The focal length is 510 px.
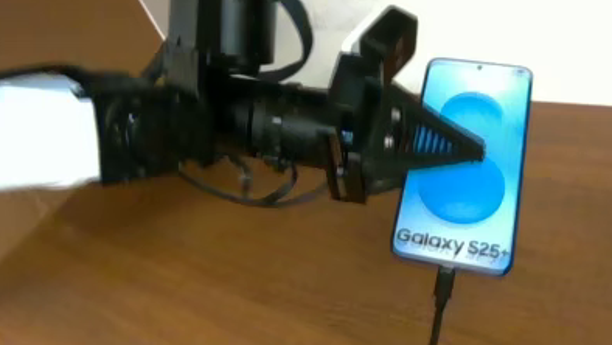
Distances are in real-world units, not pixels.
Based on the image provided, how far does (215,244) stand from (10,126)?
0.472 metres

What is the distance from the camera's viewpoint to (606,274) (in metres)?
0.478

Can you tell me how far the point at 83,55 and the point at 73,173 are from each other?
78.4 centimetres

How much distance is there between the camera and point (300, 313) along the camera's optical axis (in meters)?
0.577

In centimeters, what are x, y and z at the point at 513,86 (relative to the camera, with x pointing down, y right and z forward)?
(-6.0, 14.5, 35.1)

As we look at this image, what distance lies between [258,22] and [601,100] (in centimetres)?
51.7

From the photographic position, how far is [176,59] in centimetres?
34.2

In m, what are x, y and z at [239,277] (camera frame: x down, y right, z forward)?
(0.137, -0.086, 0.654)

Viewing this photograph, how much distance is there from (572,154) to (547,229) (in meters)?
0.123

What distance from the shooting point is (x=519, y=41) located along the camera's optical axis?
657 millimetres

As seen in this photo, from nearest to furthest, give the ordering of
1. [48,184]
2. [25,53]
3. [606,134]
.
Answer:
[48,184] < [606,134] < [25,53]

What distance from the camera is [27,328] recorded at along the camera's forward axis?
0.729 metres

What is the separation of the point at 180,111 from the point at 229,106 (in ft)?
0.145

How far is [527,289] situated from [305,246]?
27.7 centimetres

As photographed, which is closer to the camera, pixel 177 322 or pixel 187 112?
pixel 187 112

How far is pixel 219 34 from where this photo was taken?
0.334 metres

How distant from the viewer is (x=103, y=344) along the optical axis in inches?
25.68

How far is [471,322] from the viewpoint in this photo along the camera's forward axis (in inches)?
19.30

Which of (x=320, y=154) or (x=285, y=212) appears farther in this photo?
(x=285, y=212)

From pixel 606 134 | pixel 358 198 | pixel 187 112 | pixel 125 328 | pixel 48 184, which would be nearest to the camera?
pixel 48 184

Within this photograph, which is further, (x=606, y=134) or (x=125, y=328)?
(x=125, y=328)

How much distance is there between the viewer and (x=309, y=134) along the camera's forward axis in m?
0.337

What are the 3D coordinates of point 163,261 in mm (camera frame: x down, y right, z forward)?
(131, -206, 734)
